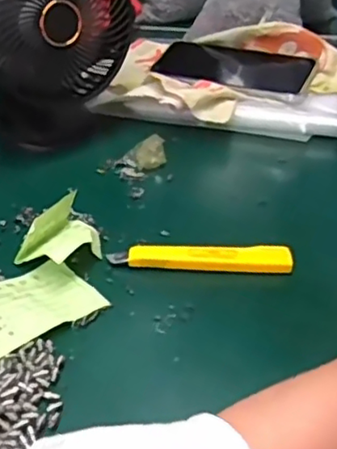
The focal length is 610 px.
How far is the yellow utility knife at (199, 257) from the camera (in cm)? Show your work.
Opposite edges: (107, 259), (293, 259)
Physical span across the line of sight: about 13.5 cm
Apparent span = 293 - 107 = 186 px
Depth = focal length * physical span / apparent span = 610 * 13.5 / 186 = 44.3 cm
